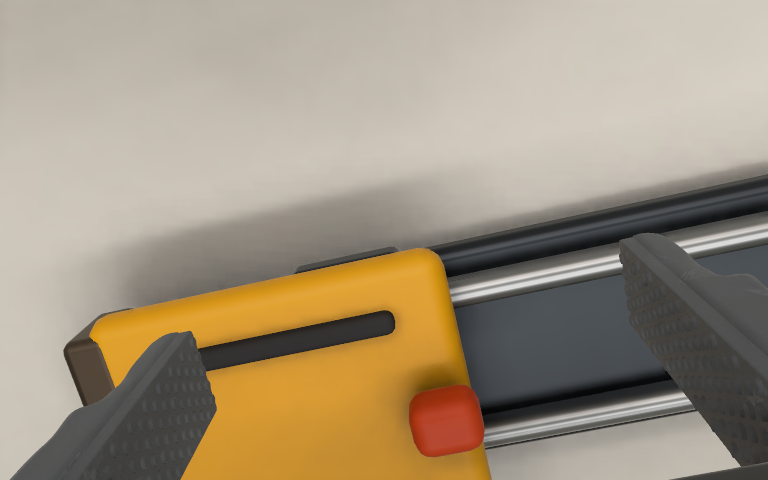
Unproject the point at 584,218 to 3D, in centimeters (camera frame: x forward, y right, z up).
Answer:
(26.8, 7.6, 0.8)

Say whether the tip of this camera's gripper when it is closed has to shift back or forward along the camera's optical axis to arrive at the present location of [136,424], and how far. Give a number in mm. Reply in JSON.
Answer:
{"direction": "back", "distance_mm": 39}

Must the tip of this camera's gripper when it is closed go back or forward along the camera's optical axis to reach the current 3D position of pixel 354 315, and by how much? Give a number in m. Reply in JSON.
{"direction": "forward", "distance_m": 0.058}

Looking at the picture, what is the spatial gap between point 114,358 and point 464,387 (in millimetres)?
123

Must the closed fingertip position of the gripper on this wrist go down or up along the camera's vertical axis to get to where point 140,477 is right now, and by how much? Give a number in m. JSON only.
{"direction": "down", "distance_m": 0.025}

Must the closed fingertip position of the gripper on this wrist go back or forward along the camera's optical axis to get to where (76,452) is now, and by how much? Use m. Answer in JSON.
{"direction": "back", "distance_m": 0.054}

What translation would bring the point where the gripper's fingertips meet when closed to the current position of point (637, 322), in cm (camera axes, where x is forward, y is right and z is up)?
(-1.1, 5.5, 0.3)

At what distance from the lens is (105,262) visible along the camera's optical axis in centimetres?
29.2

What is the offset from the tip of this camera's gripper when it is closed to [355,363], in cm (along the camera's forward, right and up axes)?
(6.2, -1.6, -2.0)

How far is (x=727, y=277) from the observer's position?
0.14 metres

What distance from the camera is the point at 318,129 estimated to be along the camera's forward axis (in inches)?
10.75

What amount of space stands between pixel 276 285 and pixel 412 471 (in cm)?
8.4

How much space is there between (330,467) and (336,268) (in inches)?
2.92

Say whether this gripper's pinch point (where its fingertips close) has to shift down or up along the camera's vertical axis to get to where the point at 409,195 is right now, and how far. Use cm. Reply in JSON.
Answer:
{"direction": "up", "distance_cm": 4.0}

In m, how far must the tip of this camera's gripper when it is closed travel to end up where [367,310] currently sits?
0.06

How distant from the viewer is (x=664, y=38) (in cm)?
25.9

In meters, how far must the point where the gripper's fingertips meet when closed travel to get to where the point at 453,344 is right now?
0.07

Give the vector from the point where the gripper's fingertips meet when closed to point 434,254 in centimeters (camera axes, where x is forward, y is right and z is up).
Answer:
(5.9, 1.1, 1.8)

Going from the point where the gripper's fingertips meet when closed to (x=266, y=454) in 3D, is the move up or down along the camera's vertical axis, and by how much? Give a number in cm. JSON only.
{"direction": "down", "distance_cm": 5.5}

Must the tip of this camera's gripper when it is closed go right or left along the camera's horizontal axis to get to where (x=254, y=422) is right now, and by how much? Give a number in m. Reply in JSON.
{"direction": "left", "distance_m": 0.053}
